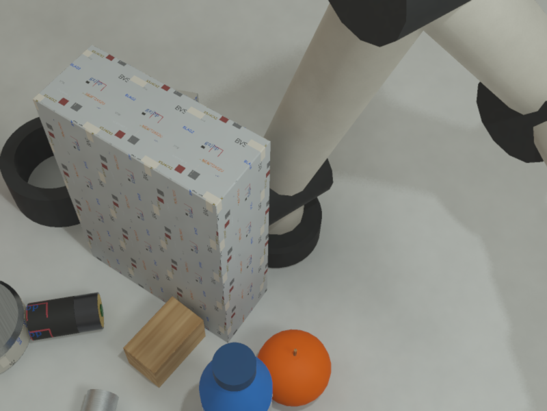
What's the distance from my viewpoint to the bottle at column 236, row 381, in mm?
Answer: Somewhere near 500 millimeters.
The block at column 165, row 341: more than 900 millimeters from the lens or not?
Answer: nope
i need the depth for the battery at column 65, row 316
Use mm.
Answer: Close to 651 millimeters.
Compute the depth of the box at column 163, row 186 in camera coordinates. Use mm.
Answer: The camera is 505 millimeters from the box at column 163, row 186.
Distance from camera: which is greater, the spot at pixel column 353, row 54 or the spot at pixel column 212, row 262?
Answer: The spot at pixel column 212, row 262 is more distant.
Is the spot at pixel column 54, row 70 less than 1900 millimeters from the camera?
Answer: yep
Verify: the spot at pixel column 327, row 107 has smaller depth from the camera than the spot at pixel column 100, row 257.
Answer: yep
